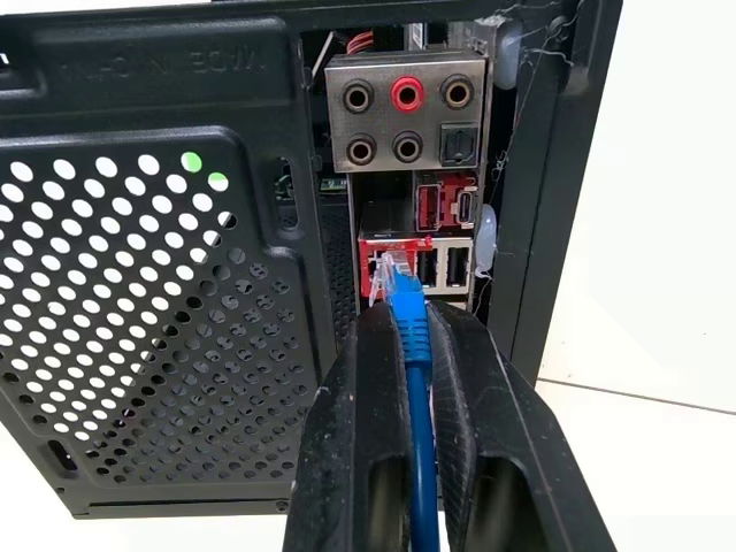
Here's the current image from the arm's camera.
> From this vantage point, how far off is the port at (373, 266)? I need it in mm.
130
> What is the distance between the camera and the surface at (710, 380)? I need it in mm.
237
> Give me the direct distance from the surface at (201, 89) to the port at (373, 266). I need it in mm.
62
